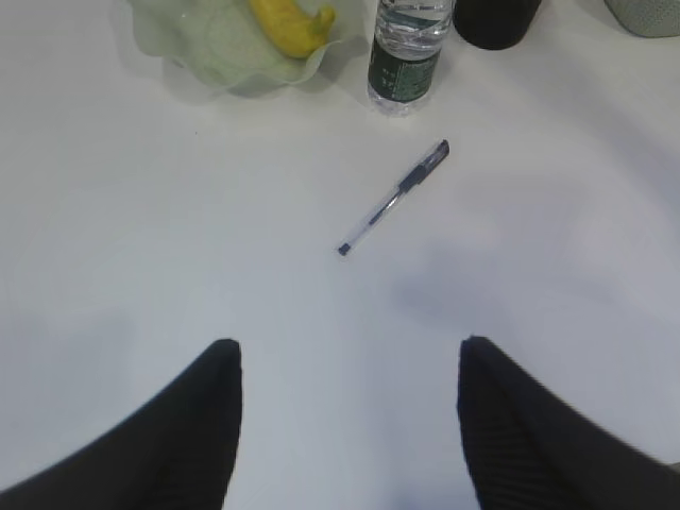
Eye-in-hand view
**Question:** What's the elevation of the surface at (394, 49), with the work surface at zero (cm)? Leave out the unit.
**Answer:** 8.6

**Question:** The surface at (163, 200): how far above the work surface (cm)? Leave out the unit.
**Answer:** 0.0

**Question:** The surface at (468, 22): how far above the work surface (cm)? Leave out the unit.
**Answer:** 2.0

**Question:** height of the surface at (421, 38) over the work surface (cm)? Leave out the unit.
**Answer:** 9.9

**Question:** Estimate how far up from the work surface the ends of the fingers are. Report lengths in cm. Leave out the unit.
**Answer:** 29.7

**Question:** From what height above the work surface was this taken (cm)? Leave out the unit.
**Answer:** 42.0

